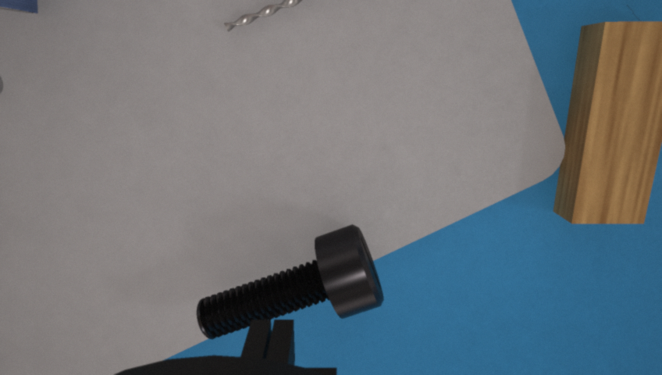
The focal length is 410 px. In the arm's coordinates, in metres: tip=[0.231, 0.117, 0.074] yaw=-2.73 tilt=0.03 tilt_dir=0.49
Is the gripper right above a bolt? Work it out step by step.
Bolt: pixel (300, 287)
Where the gripper would land: (293, 254)
Gap right in the image ≈ 0.005 m
Gap up in the image ≈ -0.002 m
Image right, in the arm's axes = (cos(yaw), sin(yaw)) = (cos(-2.73), sin(-2.73)) = (-0.916, -0.400)
Image up, in the arm's axes = (-sin(yaw), cos(yaw)) = (0.400, -0.916)
Move = gap right * image right + gap up * image up = 0.005 * (-0.916, -0.400) + (-0.002) * (0.400, -0.916) = (-0.005, 0.000) m
Target = tip + move = (0.231, 0.117) + (-0.005, 0.000) = (0.226, 0.117) m
Distance to move = sqrt((-0.005)^2 + 0.000^2) = 0.005 m
Lined up (within 0.02 m)? 0.005 < 0.02, so yes
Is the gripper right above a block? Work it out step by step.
Block: pixel (612, 125)
Where the gripper would land: (293, 254)
Gap right in the image ≈ 0.109 m
Gap up in the image ≈ 0.052 m
Image right, in the arm's axes = (cos(yaw), sin(yaw)) = (cos(-2.73), sin(-2.73)) = (-0.916, -0.400)
Image up, in the arm's axes = (-sin(yaw), cos(yaw)) = (0.400, -0.916)
Move = gap right * image right + gap up * image up = 0.109 * (-0.916, -0.400) + 0.052 * (0.400, -0.916) = (-0.079, -0.091) m
Target = tip + move = (0.231, 0.117) + (-0.079, -0.091) = (0.152, 0.026) m
Distance to move = sqrt((-0.079)^2 + (-0.091)^2) = 0.121 m
Lined up (within 0.02 m)? 0.121 >= 0.02, so no
